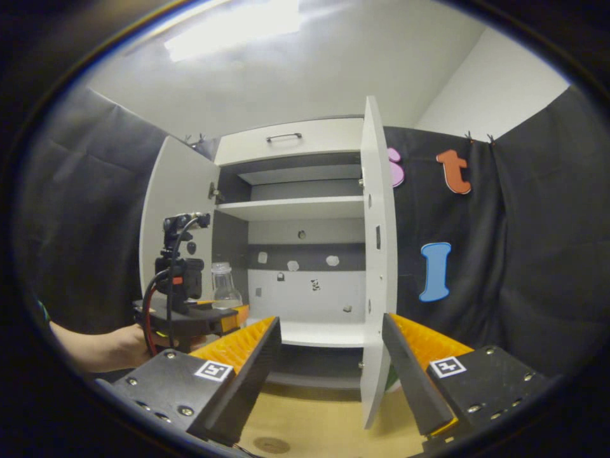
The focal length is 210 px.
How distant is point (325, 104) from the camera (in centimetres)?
208.3

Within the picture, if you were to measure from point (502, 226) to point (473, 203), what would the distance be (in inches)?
9.75

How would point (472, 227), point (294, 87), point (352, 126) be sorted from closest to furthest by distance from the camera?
1. point (352, 126)
2. point (472, 227)
3. point (294, 87)

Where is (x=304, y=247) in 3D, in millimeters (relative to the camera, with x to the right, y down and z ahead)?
(-5, 90, 854)

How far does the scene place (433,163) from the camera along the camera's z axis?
2.814 feet

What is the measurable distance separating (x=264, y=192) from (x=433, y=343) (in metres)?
0.922

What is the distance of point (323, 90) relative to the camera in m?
1.831

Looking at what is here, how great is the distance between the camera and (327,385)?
462mm

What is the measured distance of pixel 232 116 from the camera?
223.1 cm

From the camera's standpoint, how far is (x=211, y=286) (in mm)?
589

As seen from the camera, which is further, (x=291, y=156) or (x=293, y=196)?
(x=293, y=196)

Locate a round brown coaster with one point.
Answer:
[269, 444]

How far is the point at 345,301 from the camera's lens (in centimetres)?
76.9

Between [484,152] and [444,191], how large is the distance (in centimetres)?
50.6

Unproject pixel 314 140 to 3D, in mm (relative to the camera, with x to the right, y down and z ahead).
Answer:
(25, -328, 606)

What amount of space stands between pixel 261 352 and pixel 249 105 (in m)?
2.783

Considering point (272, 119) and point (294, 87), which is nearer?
point (294, 87)

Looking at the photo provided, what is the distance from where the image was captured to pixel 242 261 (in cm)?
83.2

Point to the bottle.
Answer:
(223, 286)
